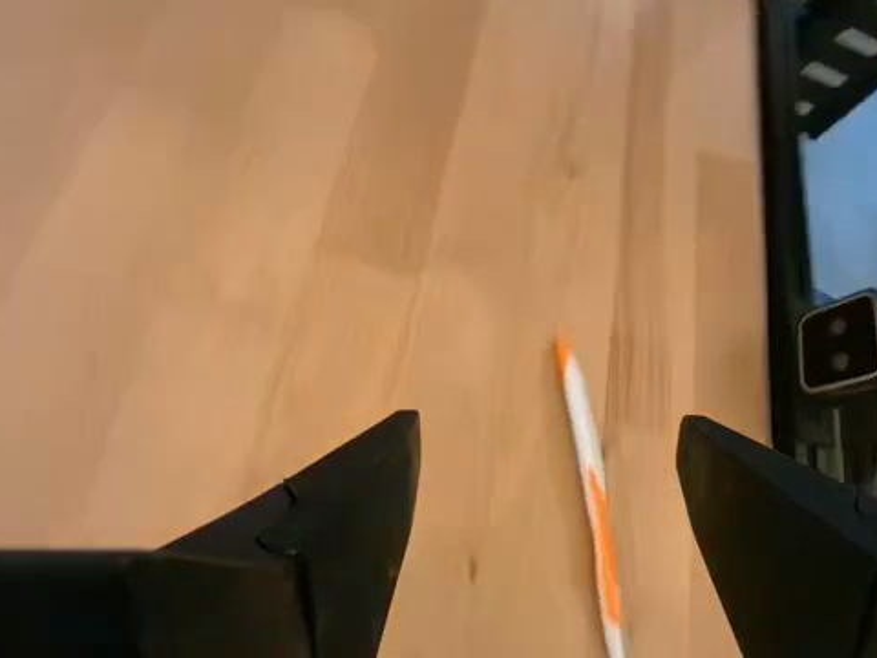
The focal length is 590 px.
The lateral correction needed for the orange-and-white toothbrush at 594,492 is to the right.
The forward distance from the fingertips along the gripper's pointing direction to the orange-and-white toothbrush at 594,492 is 115 mm.
